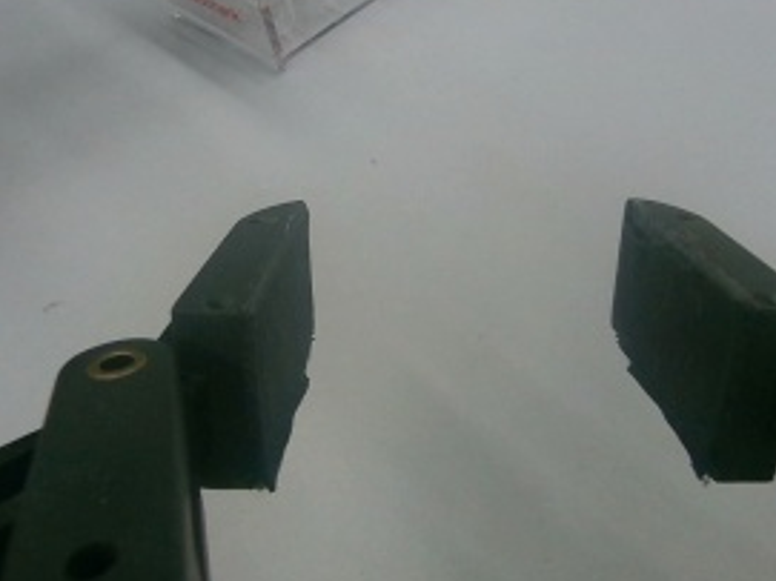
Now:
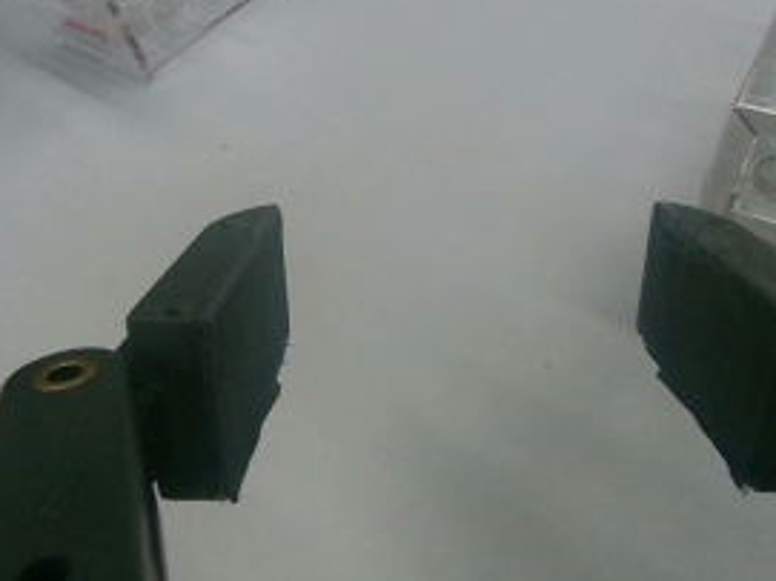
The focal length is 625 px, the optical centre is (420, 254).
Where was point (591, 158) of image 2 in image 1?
out of view
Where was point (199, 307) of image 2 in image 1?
on the gripper
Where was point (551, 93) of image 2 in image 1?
[766, 131]
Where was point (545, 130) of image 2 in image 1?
[764, 179]
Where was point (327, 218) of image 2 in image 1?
[501, 266]
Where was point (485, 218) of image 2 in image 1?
hidden
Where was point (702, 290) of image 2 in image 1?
on the gripper
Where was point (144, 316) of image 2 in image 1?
on the gripper
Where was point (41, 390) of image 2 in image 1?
on the gripper
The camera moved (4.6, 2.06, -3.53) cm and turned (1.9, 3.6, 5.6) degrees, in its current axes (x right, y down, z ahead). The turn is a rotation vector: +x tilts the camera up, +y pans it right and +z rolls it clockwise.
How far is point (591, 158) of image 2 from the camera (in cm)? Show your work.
Match in image 1: out of view, so can't triangulate
Depth by eye ≈ 22.6 cm
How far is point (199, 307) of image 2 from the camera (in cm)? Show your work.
Match in image 1: it moves with the camera, so can't triangulate
Depth by eye ≈ 7.1 cm
